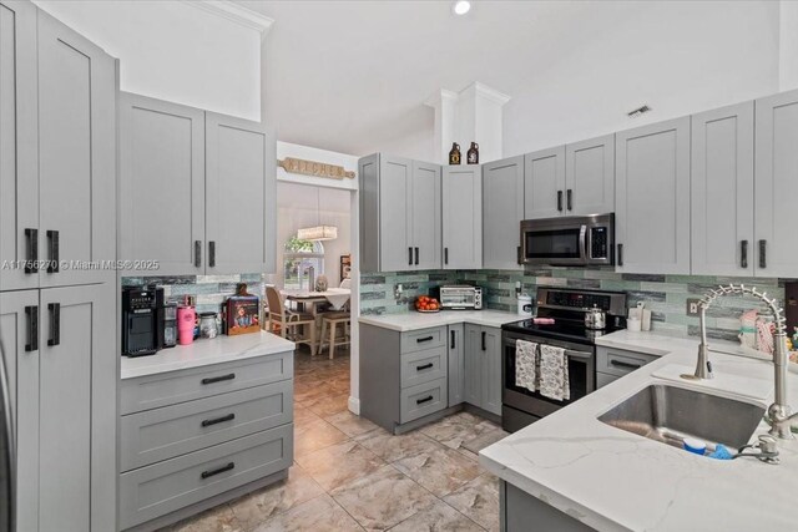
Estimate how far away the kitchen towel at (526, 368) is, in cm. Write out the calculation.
Opposite edges: (527, 340), (526, 389)
True size ≈ 38.1 cm
Apparent size = √((527 − 526)² + (389 − 340)²) = 49 px
Focal length ≈ 380 px
Distance = focal length × true size / apparent size = 380 × 38.1 / 49 = 295.5 cm
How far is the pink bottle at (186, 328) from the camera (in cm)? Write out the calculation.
Opposite edges: (186, 305), (186, 345)
True size ≈ 25.2 cm
Apparent size = 345 − 305 = 40 px
Distance = focal length × true size / apparent size = 380 × 25.2 / 40 = 239.4 cm
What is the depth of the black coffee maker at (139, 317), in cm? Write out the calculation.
Opposite edges: (138, 286), (139, 356)
True size ≈ 39.9 cm
Apparent size = √((139 − 138)² + (356 − 286)²) = 70 px
Distance = focal length × true size / apparent size = 380 × 39.9 / 70 = 216.6 cm
